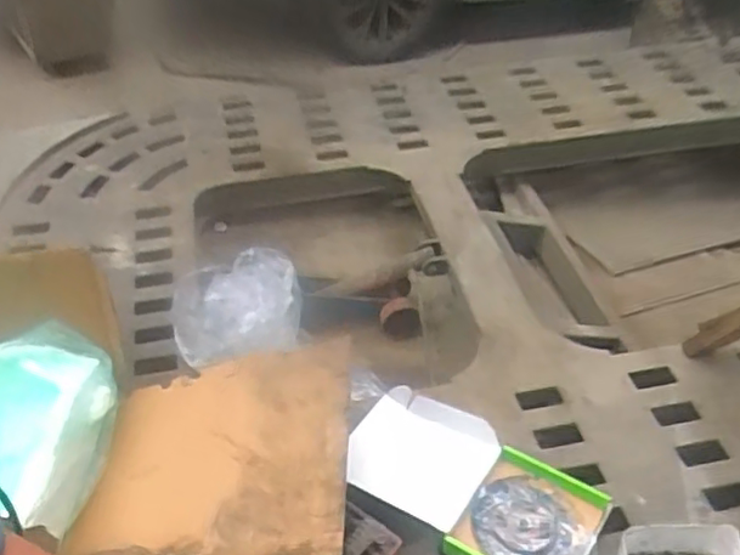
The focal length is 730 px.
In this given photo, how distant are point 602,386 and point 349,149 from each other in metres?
1.27

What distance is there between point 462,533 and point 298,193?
4.944 ft

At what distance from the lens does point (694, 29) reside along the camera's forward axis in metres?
2.58

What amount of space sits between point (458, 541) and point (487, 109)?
1.57 metres

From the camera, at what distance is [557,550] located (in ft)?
4.40

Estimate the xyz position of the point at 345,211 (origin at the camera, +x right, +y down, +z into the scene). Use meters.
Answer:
(-0.087, -0.229, 2.565)

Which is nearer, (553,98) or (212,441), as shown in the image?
(212,441)

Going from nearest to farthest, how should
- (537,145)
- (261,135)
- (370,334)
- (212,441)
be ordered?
(212,441), (370,334), (537,145), (261,135)

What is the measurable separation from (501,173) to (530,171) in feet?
0.32

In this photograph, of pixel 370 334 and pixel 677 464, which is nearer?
pixel 677 464

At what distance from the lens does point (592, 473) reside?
151.9 cm

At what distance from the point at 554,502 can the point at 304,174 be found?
1.47 meters

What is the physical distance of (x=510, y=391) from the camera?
1648 mm

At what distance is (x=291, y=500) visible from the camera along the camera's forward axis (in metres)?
1.25

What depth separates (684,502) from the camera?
1.45 m

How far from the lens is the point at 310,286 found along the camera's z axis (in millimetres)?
2139

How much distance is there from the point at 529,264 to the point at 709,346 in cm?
69.1

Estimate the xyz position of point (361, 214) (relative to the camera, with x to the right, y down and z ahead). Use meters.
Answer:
(-0.031, -0.221, 2.564)

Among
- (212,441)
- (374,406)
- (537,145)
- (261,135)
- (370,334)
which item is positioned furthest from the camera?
(261,135)

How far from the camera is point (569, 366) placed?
1.68 metres

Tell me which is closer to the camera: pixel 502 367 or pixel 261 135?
pixel 502 367

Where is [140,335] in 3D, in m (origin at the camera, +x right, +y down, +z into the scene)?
(-0.602, 0.153, 1.882)

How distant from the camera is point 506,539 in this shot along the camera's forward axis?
1.37 metres
